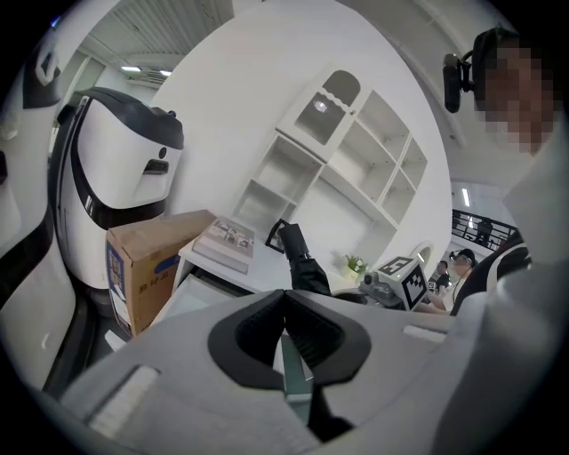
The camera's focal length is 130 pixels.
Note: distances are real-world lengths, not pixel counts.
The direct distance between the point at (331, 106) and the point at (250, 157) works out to 22.6 inches.
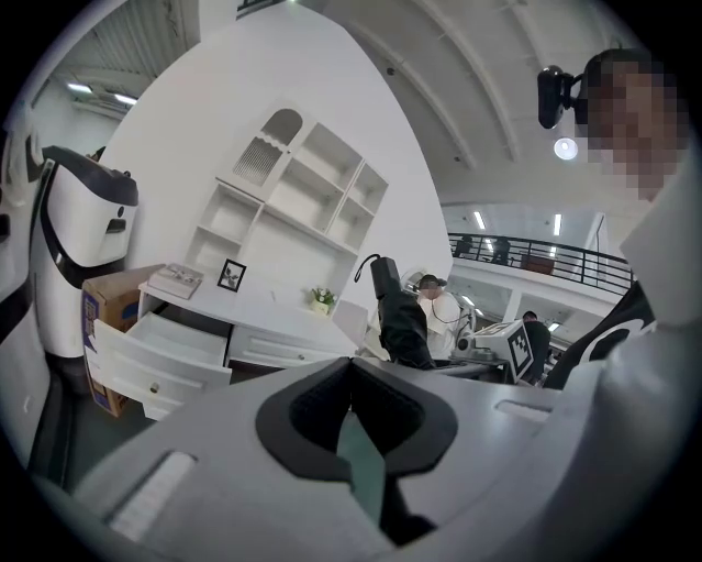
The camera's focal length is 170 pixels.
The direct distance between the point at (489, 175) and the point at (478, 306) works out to 172.6 inches.
